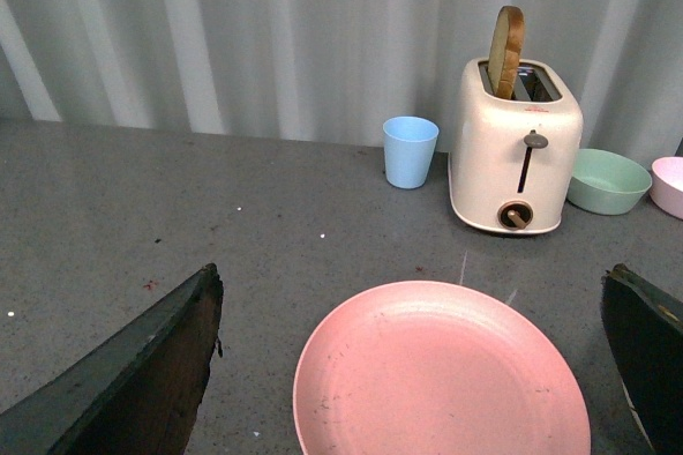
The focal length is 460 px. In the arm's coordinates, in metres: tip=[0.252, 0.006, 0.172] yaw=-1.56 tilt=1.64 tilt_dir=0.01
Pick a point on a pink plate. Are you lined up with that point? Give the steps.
Pink plate: pixel (443, 374)
Spot straight below the gripper: below the picture
Error right in the picture ~ 0.063 m
Error up in the picture ~ 0.202 m
Picture right, in the arm's axes = (cos(yaw), sin(yaw)) = (cos(-1.56), sin(-1.56)) = (0.011, -1.000)
Picture up, in the arm's axes = (-sin(yaw), cos(yaw)) = (1.000, 0.011)
Move = error right * picture right + error up * picture up = 0.063 * (0.011, -1.000) + 0.202 * (1.000, 0.011) = (0.203, -0.061) m
Goal = tip + move = (0.252, 0.006) + (0.203, -0.061) = (0.455, -0.055) m
Distance to move = sqrt(0.203**2 + (-0.061)**2) = 0.212 m
Lined up (within 0.02 m)? 0.212 >= 0.02, so no
